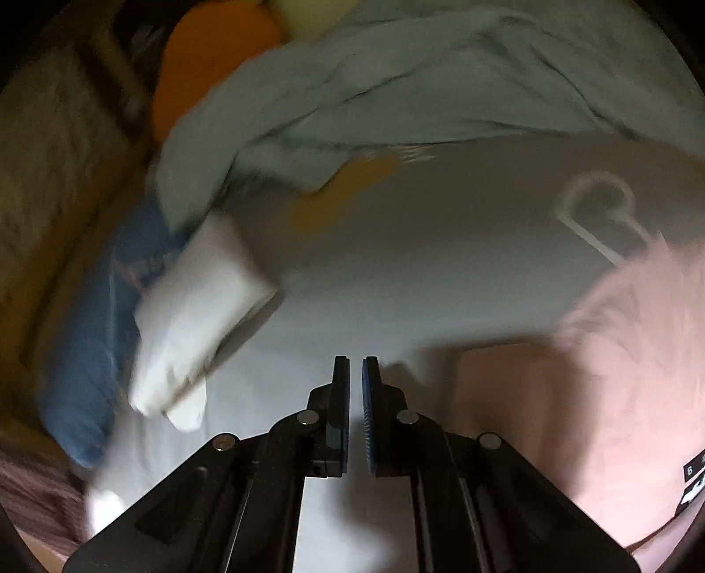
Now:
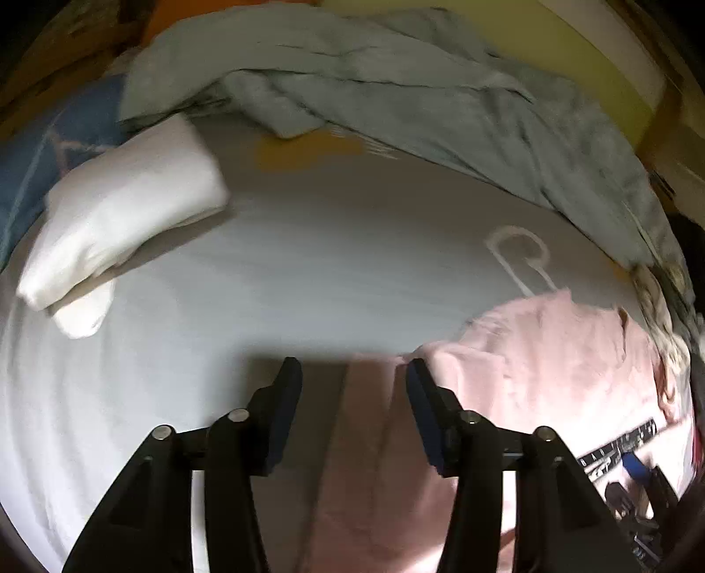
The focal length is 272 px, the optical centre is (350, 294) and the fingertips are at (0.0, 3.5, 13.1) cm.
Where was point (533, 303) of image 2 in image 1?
[622, 278]
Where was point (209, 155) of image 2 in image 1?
[242, 251]
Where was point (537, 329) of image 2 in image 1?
[633, 309]
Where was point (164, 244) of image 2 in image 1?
[235, 341]
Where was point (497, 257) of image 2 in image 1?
[573, 227]
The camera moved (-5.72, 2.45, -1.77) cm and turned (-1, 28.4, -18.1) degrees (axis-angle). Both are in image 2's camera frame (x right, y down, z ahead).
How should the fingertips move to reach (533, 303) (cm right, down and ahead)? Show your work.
Same point in image 1: (622, 278)
Lens distortion: too large to triangulate
Estimated depth ≈ 20.6 cm
Right of the camera ≈ 16.6 cm
Down from the camera ≈ 0.8 cm
Offset = (right, down, depth) − fingertips = (16.6, 0.8, 20.6) − (0.0, 3.5, 13.1) = (16.6, -2.7, 7.5) cm
Would closing now pinch that exact spot? no
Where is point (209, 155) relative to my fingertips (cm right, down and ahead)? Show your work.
Same point in image 1: (242, 251)
Lens distortion: too large to triangulate
Estimated depth ≈ 14.4 cm
Right of the camera ≈ -9.3 cm
Down from the camera ≈ -9.1 cm
Offset = (right, down, depth) − fingertips = (-9.3, -9.1, 14.4) − (0.0, 3.5, 13.1) = (-9.3, -12.6, 1.3) cm
Would closing now pinch that exact spot? no
